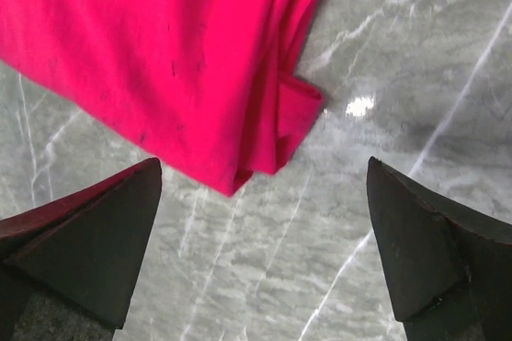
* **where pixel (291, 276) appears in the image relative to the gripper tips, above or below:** below
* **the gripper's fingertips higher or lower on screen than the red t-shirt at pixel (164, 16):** lower
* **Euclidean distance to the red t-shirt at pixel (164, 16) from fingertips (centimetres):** 8
